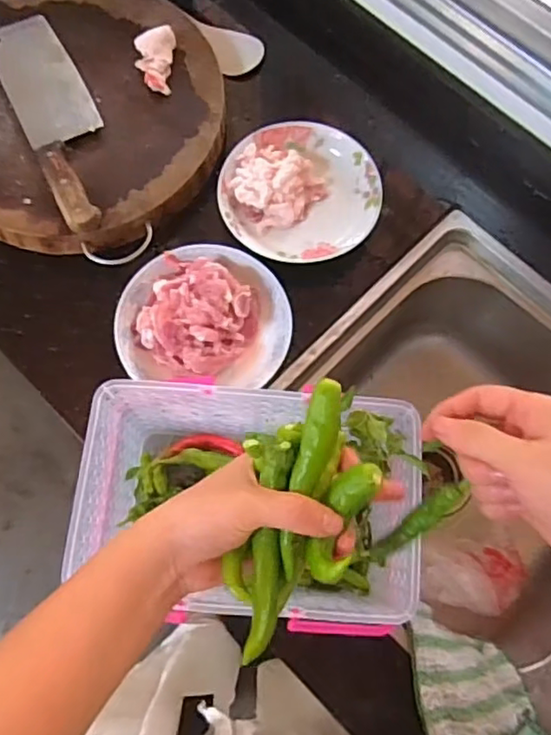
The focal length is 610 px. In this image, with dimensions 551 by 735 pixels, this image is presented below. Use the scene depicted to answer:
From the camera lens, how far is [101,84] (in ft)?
2.285

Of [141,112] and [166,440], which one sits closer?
[166,440]

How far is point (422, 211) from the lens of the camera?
72.1 cm

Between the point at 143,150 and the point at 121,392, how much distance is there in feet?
1.028

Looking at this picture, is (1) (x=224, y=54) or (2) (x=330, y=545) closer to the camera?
(2) (x=330, y=545)

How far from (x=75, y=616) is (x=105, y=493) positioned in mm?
195

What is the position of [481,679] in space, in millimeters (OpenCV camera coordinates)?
(189, 286, 568)

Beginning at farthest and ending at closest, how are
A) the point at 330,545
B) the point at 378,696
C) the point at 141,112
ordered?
the point at 141,112, the point at 378,696, the point at 330,545

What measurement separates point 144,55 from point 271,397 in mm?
449

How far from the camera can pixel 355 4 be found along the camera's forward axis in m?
0.728

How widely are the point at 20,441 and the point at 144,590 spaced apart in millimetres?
1135

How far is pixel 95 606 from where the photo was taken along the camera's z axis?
1.115 feet

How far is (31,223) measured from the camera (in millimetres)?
652

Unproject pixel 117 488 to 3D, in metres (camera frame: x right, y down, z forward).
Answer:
(-0.142, 0.109, 0.552)

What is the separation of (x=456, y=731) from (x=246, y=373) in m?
0.378

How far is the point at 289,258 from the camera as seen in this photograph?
0.664m

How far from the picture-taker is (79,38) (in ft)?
2.333

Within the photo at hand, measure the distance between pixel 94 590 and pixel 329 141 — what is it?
54.9cm

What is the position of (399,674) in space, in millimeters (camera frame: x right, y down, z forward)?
(113, 280, 564)

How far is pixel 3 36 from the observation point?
0.713 m

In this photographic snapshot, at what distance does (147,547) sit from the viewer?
36.3cm

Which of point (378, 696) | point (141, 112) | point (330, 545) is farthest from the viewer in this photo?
point (141, 112)

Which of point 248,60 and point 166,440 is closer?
point 166,440
